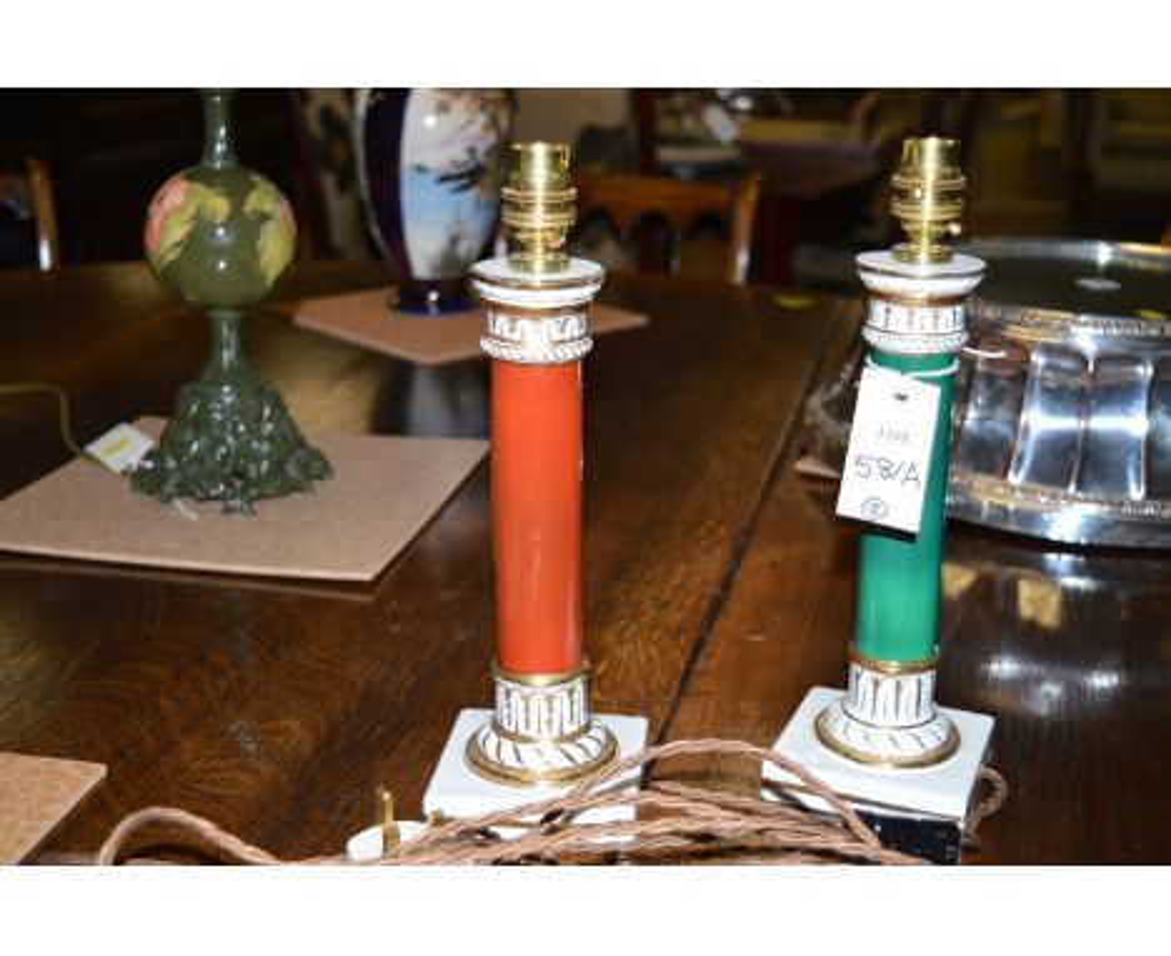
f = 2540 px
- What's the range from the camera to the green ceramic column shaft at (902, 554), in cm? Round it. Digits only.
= 124
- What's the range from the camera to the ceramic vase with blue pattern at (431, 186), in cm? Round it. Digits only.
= 211
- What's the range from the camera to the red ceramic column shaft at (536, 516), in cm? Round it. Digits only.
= 122
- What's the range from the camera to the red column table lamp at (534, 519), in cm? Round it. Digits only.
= 122
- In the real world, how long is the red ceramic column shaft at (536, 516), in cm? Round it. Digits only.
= 15
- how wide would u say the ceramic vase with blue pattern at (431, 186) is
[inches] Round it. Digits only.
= 5
